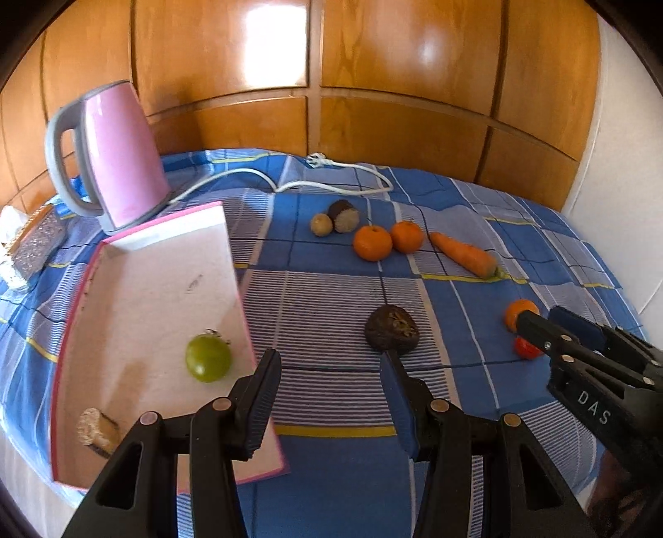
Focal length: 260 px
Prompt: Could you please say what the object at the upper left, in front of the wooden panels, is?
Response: It is a pink electric kettle with a grey handle.

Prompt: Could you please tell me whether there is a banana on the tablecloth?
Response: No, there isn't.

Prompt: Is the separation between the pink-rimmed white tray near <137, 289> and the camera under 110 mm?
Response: Nope

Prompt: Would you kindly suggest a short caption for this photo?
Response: Robot grippers over a checked tablecloth

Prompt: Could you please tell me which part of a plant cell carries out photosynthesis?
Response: The chloroplast

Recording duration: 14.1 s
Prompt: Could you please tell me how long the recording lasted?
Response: 14.1 seconds

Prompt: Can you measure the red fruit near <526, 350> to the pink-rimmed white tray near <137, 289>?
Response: 387 mm or so.

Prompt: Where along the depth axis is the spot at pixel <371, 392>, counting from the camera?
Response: Roughly 165 mm from the viewpoint.

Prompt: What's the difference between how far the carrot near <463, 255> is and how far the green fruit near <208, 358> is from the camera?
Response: Looks like 119 mm.

